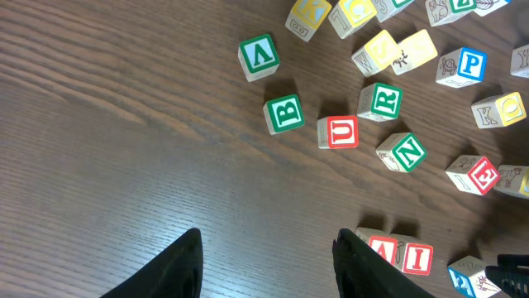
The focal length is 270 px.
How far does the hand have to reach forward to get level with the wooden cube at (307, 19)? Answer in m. About 0.206 meters.
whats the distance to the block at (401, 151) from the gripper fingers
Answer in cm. roughly 21.5 centimeters
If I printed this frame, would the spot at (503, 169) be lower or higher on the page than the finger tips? The spot at (503, 169) is higher in the frame.
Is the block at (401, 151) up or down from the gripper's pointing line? Move down.
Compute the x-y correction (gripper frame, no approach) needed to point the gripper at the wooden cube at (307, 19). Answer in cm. You'd move 3.9 centimeters right and 7.1 centimeters up.
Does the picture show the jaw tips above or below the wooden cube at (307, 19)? The jaw tips appear below the wooden cube at (307, 19) in the picture.
